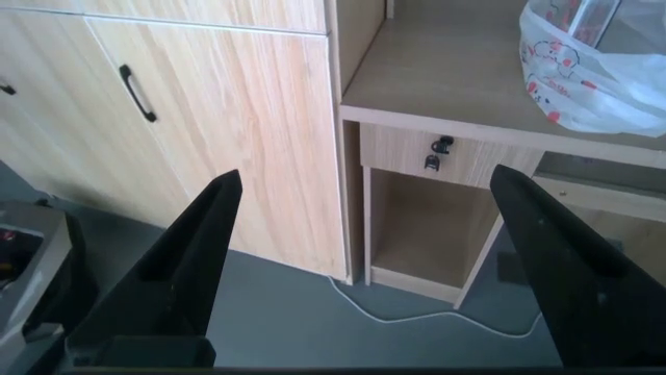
Q1. The bag seen at (x=593, y=63) or the spot at pixel (x=76, y=111): which one is nearer the camera?
A1. the bag seen at (x=593, y=63)

Q2. How far from the camera would you say the spot at pixel (x=390, y=70) is? No need to be exact.
A2. The depth is 57 centimeters.

Q3. Is the separation between the spot at pixel (x=175, y=186) and the camera under 50 centimeters? Yes or no?
A3. No

Q4. Which of the spot at pixel (x=58, y=283) and the spot at pixel (x=150, y=217) is the camera farther from?
A4. My answer is the spot at pixel (x=150, y=217).

Q5. Which one's further back, the spot at pixel (x=317, y=224) or the spot at pixel (x=336, y=268)?
A5. The spot at pixel (x=336, y=268) is the more distant one.

